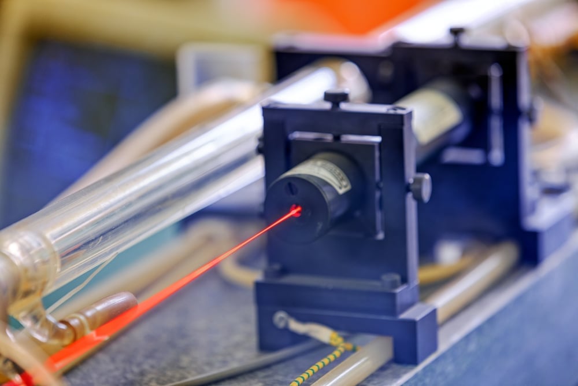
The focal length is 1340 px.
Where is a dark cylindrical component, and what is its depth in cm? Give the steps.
Pixel: (314, 196)
Edges: (273, 231), (355, 165)
Size in pixels = √((355 - 273)² + (231 - 165)²) = 105 px
True size ≈ 5.5 cm
Depth = focal length × true size / size in pixels = 1340 × 5.5 / 105 = 70.2 cm
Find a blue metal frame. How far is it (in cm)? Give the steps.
Pixel: (355, 239)
Edges: (338, 107), (359, 331)
Size in pixels = √((359 - 338)² + (331 - 107)²) = 225 px
True size ≈ 12.4 cm
Depth = focal length × true size / size in pixels = 1340 × 12.4 / 225 = 73.8 cm
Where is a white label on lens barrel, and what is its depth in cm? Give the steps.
Pixel: (323, 173)
Edges: (297, 165), (351, 183)
Size in pixels = √((351 - 297)² + (183 - 165)²) = 57 px
True size ≈ 3.0 cm
Depth = focal length × true size / size in pixels = 1340 × 3.0 / 57 = 70.5 cm
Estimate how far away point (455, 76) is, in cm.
89.0
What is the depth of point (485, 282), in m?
0.851
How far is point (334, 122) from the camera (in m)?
0.732
